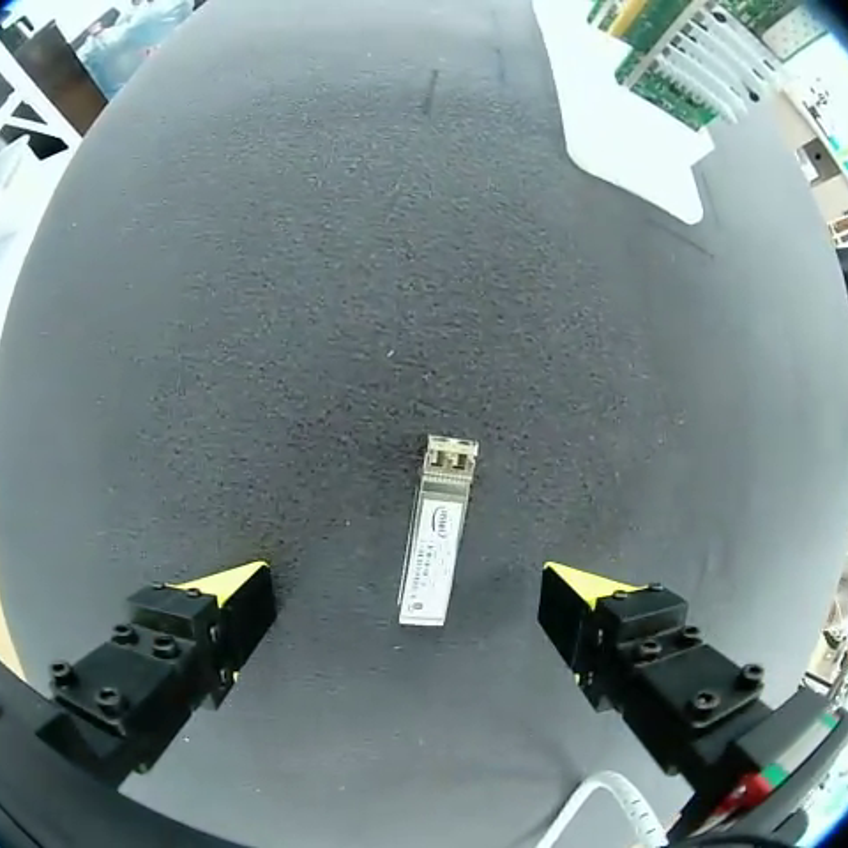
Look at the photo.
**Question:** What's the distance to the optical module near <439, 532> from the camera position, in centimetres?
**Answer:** 10.0

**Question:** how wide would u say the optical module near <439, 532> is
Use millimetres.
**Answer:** 15

